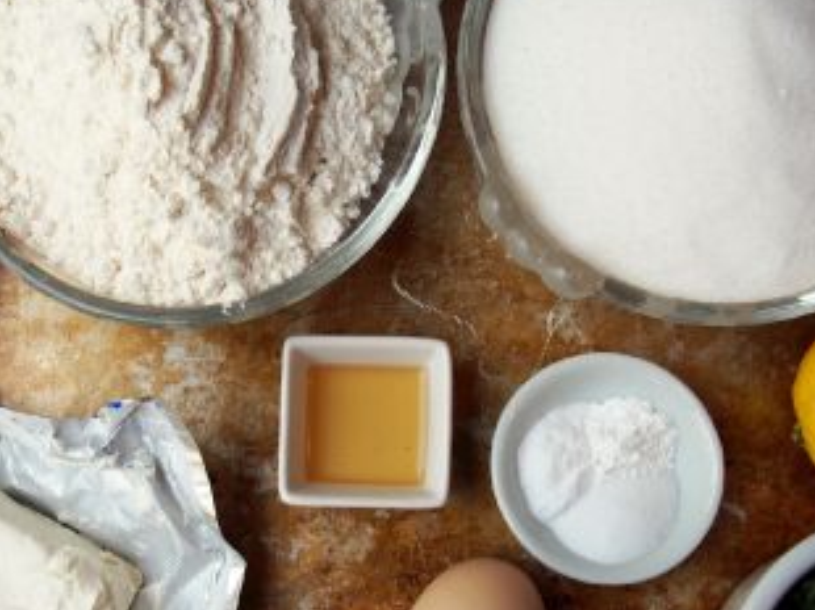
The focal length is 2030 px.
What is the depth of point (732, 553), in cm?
61.9
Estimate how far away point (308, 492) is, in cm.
60.3
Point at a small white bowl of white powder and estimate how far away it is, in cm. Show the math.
Location: (608, 469)
Edges: (519, 390), (698, 545)
Apparent span = √((698 − 519)² + (545 − 390)²) = 237 px
Actual span ≈ 7.0 cm
Depth = focal length × actual span ÷ apparent span = 2030 × 7.0 ÷ 237 = 60.0 cm
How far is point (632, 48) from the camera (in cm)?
56.1
